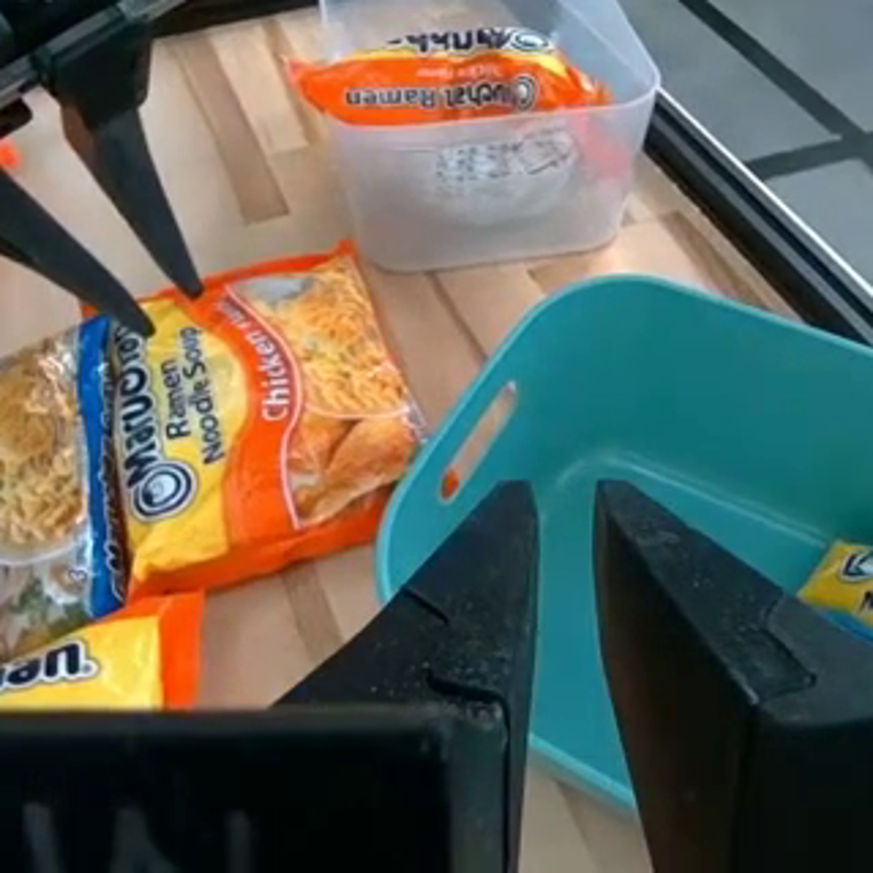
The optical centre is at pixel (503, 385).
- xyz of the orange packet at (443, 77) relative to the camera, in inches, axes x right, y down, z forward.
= [-0.8, -4.7, 14.1]
